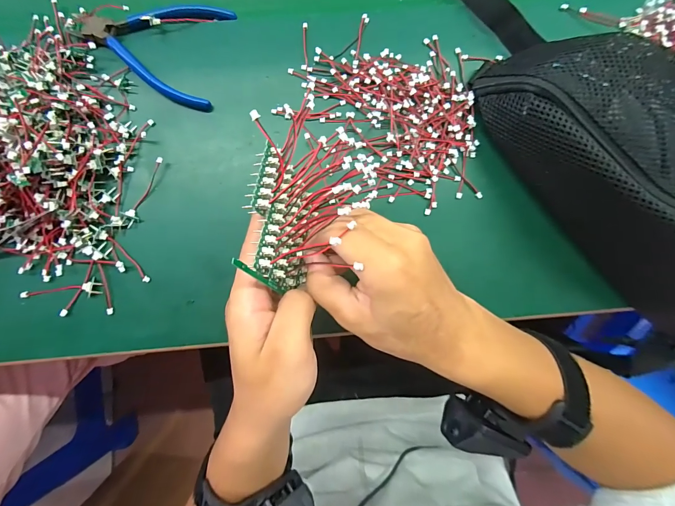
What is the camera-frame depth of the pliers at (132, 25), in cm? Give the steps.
Opposite edges: (76, 19), (236, 19)
Physical span across the view ≈ 14.7 cm
Span in pixels = 236 - 76 = 160 px
Focal length ≈ 330 px
Distance = focal length · physical span / span in pixels = 330 · 14.7 / 160 = 30.3 cm
